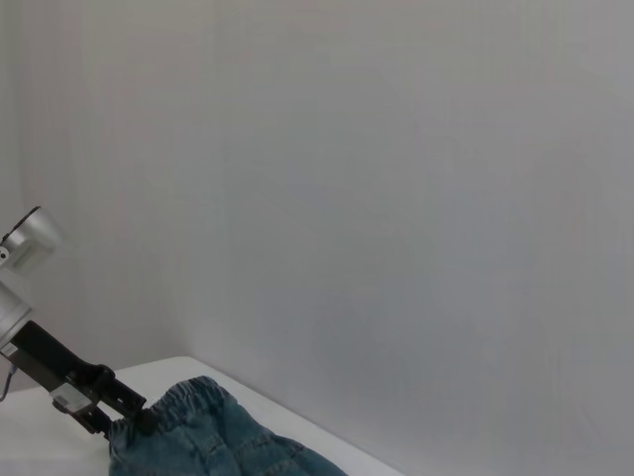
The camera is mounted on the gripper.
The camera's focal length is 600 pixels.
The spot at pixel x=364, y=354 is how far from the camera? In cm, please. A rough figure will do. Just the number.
60
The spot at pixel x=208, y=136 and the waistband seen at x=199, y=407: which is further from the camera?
spot at pixel x=208, y=136
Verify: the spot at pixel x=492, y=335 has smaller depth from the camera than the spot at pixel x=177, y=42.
yes
